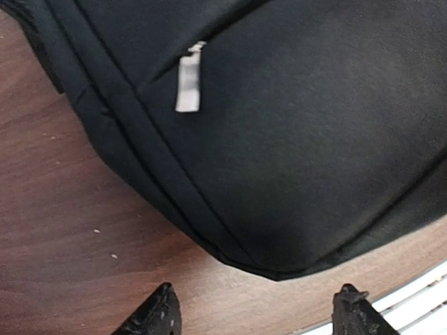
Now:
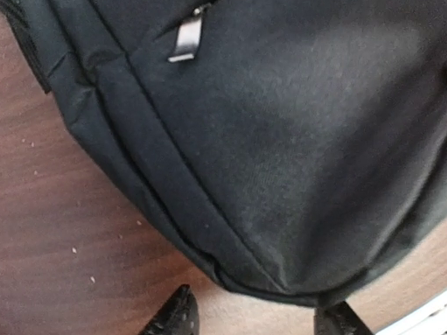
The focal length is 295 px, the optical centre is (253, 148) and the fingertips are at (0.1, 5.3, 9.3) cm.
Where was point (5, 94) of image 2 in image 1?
[23, 92]
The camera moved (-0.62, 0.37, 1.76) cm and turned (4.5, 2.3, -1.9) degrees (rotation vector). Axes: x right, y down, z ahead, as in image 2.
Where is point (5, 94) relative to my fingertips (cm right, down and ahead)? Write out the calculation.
Same point in image 1: (23, 92)
Lens distortion: too large to triangulate
Depth by eye: about 16.9 cm
Right of the camera: about -19.1 cm
Down from the camera: about -4.2 cm
Offset = (right, down, depth) - fingertips = (-19.1, -4.2, 16.9) - (0.1, 5.3, 9.3) = (-19.2, -9.5, 7.6) cm
Would the fingertips close on that exact spot? no
